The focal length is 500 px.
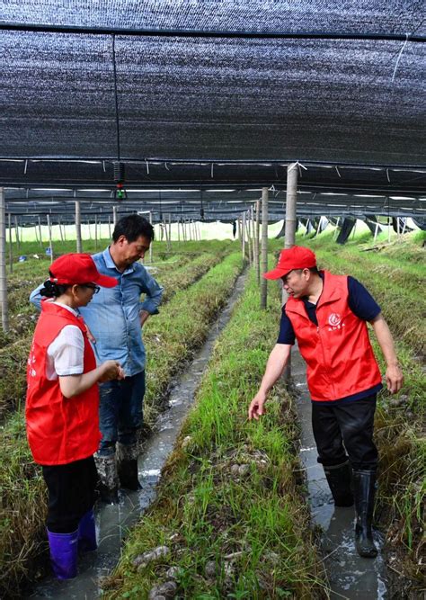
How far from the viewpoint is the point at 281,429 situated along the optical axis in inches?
141

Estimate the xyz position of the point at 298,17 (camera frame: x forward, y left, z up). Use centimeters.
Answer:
(276, -48, 156)

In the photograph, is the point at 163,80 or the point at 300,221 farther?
the point at 300,221

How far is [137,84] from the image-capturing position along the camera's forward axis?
11.4 ft

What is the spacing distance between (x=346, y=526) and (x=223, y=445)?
33.9 inches

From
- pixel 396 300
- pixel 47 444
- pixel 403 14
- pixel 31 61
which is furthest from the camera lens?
pixel 396 300

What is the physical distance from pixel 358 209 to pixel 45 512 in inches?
731

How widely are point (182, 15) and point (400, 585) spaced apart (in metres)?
3.10

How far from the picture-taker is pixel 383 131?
4.14 meters

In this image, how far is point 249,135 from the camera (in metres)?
4.19

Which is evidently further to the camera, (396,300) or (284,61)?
(396,300)

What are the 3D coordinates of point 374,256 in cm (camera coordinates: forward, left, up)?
(1580, -513, 137)

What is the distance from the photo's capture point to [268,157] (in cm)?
470

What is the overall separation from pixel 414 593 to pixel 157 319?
5461 millimetres

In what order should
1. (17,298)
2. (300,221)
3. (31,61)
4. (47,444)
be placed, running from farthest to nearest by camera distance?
(300,221), (17,298), (31,61), (47,444)

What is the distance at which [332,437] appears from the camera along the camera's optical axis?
2.76 m

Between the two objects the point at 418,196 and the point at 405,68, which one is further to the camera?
the point at 418,196

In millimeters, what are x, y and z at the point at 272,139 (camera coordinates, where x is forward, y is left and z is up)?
(4262, -512, 1370)

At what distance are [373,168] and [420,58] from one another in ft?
6.74

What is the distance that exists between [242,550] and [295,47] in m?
2.86

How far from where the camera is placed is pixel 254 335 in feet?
19.6

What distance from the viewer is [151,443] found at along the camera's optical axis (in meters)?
4.03

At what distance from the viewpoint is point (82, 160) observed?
4.66 metres
